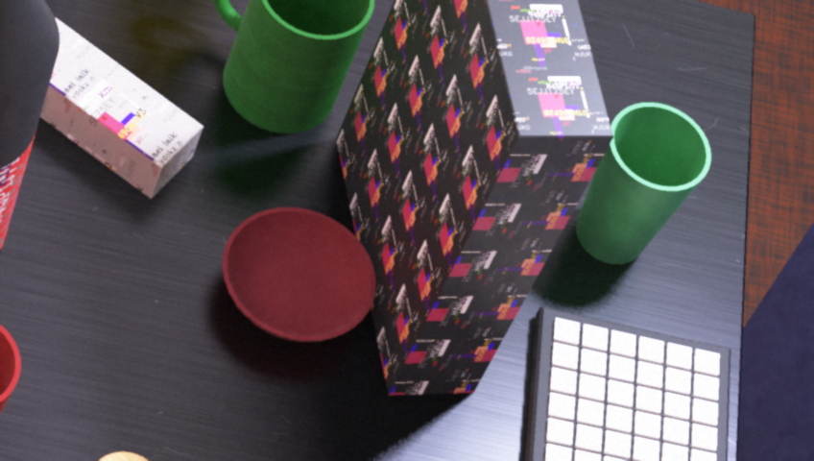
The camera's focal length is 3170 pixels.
What's the distance to the box seen at (466, 173) from the camera position?
A. 0.91 m
B. 1.84 m
B
Looking at this photo, what's the depth of the cup seen at (641, 181)?
A. 2.00 m
B. 0.98 m
C. 4.09 m
D. 8.37 m
A
camera to the bowl seen at (299, 274) distance pls
A. 3.26 m
B. 2.02 m
B
If I'm looking through this camera, how far away is the spot at (182, 216)?
A. 3.39 m
B. 1.21 m
C. 2.02 m
D. 0.72 m
C
